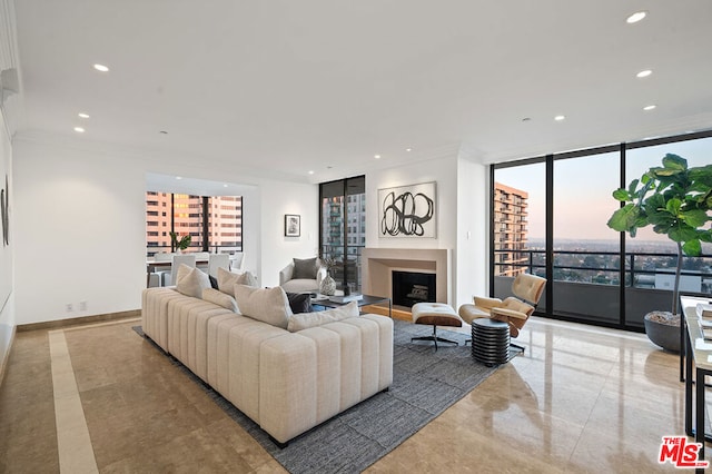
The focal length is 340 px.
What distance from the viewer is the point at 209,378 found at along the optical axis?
278 cm

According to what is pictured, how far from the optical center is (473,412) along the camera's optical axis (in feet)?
8.30

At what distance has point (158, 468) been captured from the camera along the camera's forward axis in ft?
6.22

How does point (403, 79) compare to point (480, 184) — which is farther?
point (480, 184)

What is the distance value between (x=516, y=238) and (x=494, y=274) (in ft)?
2.43

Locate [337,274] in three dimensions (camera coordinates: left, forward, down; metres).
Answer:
(0.43, 7.86, 0.87)

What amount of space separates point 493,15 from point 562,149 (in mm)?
3658

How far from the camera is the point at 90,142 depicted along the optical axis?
5039 millimetres

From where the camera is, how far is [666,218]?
12.4ft

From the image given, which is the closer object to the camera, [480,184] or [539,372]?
[539,372]

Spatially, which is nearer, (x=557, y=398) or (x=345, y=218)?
(x=557, y=398)

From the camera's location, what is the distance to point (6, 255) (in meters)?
3.35

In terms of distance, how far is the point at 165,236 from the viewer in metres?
8.97

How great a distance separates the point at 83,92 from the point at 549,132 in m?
5.56

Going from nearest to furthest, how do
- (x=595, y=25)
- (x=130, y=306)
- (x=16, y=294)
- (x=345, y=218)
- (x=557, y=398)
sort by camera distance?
(x=595, y=25), (x=557, y=398), (x=16, y=294), (x=130, y=306), (x=345, y=218)

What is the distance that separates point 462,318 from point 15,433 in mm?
4088

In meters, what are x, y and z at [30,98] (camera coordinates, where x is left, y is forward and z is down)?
(3.39, 3.51, -1.44)

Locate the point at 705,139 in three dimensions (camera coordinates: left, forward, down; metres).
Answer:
(-4.36, 4.20, -1.21)

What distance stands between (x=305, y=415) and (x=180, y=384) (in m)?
1.49

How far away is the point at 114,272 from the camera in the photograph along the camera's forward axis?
17.3 feet

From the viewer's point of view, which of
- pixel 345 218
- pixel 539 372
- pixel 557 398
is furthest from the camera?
pixel 345 218

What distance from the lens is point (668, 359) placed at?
11.8 feet

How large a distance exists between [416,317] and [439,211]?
2282 mm
